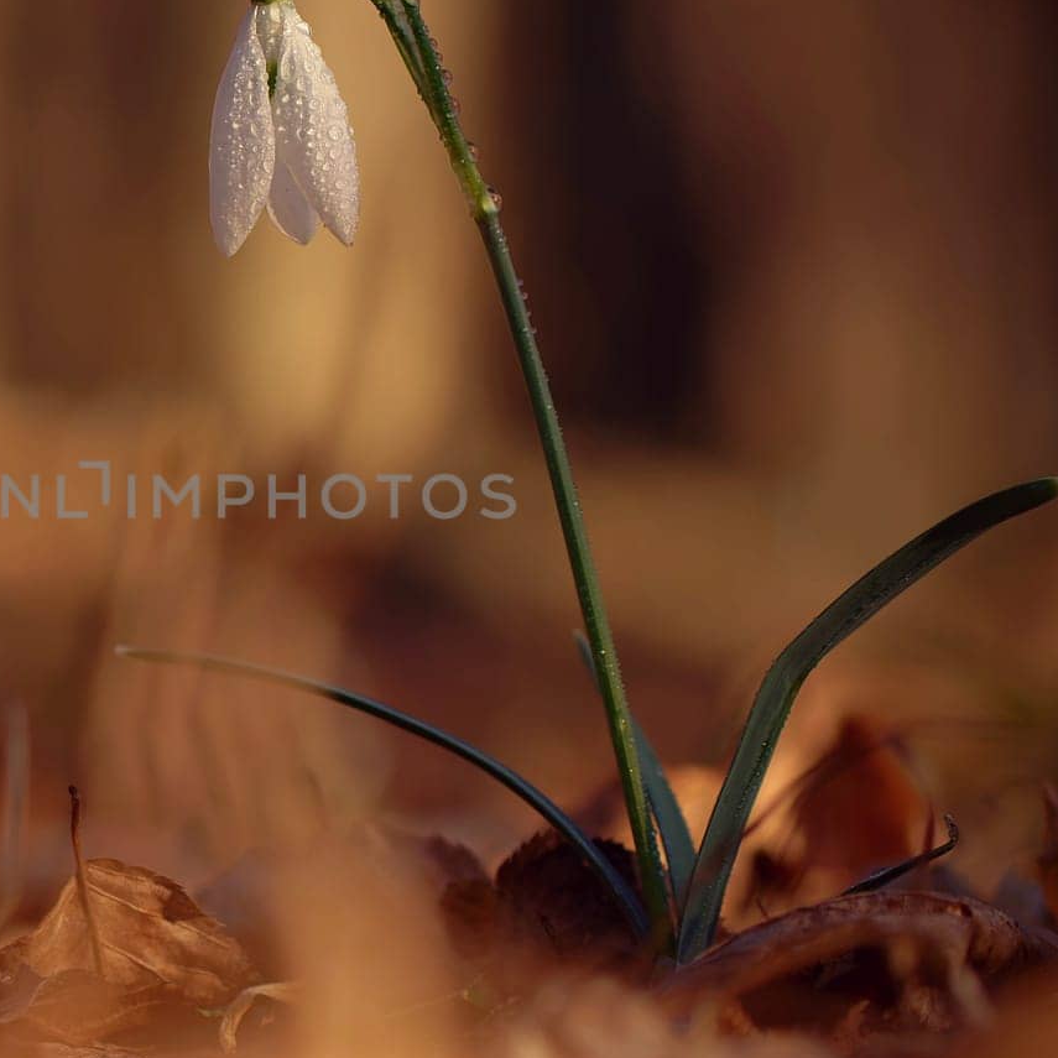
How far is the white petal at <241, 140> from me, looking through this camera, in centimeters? 26.7cm.
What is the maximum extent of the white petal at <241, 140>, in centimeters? 2.3cm.
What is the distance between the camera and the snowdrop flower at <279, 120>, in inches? 10.6in.
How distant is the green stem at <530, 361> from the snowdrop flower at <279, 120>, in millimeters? 34mm.
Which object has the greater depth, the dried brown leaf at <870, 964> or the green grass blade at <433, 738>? The green grass blade.
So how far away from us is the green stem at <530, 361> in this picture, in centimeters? 25.7cm.
